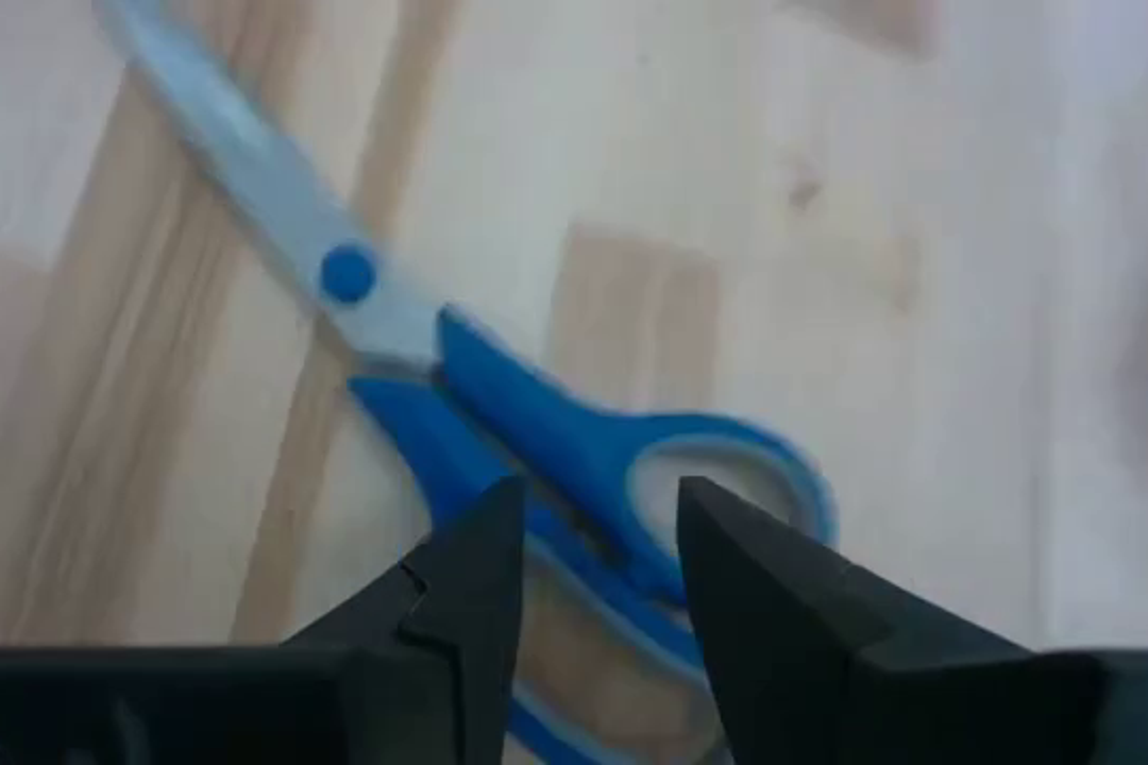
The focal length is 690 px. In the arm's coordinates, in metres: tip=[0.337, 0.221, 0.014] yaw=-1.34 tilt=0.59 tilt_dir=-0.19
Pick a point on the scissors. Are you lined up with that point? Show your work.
Scissors: pixel (470, 385)
Where the gripper would land: (569, 504)
Offset right in the image ≈ -0.018 m
Offset up in the image ≈ 0.022 m
Image right, in the arm's axes = (cos(yaw), sin(yaw)) = (cos(-1.34), sin(-1.34)) = (0.229, -0.973)
Image up, in the arm's axes = (-sin(yaw), cos(yaw)) = (0.973, 0.229)
Move = offset right × image right + offset up × image up = -0.018 × (0.229, -0.973) + 0.022 × (0.973, 0.229) = (0.017, 0.023) m
New position = tip + move = (0.337, 0.221) + (0.017, 0.023) = (0.354, 0.244) m
Length of the move = √(0.017² + 0.023²) = 0.029 m
Lined up (within 0.02 m)? 0.029 ≥ 0.02, so no
